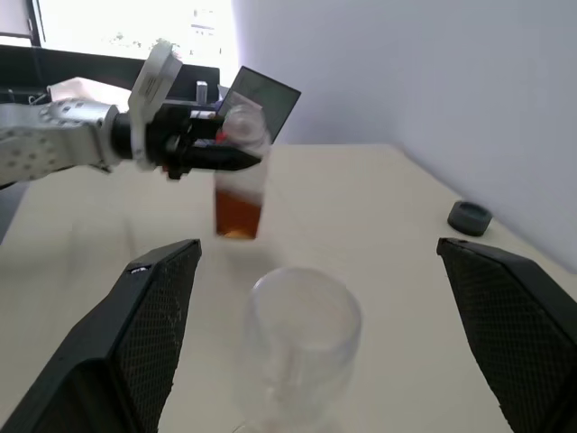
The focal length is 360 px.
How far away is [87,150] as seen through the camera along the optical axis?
0.34 m

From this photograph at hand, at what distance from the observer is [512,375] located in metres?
0.07

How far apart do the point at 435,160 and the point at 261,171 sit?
56.7 cm

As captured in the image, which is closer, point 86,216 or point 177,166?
point 177,166

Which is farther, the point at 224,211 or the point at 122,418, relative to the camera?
the point at 224,211

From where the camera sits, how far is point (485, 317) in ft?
0.26

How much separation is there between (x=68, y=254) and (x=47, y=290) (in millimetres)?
56

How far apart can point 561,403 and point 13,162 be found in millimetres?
400

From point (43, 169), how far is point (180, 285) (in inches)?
12.88

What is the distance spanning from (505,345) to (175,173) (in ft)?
1.03

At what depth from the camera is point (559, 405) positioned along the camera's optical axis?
61mm

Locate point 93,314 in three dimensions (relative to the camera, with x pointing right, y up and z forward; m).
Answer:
(-0.035, -0.018, 0.064)

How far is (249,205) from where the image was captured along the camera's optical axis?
39.3 cm

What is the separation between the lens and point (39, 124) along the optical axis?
321mm

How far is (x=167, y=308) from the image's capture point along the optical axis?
76mm

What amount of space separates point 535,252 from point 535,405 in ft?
2.07

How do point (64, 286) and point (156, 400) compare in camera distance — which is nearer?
point (156, 400)

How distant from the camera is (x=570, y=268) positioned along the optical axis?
541mm

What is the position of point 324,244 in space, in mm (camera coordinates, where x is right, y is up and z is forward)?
(58, -37, 504)

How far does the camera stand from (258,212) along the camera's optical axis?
1.315 ft

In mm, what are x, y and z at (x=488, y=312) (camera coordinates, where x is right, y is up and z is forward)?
(46, -21, 79)

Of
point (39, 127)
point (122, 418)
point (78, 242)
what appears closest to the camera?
point (122, 418)

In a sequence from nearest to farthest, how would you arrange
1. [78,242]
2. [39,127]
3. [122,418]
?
[122,418] → [39,127] → [78,242]
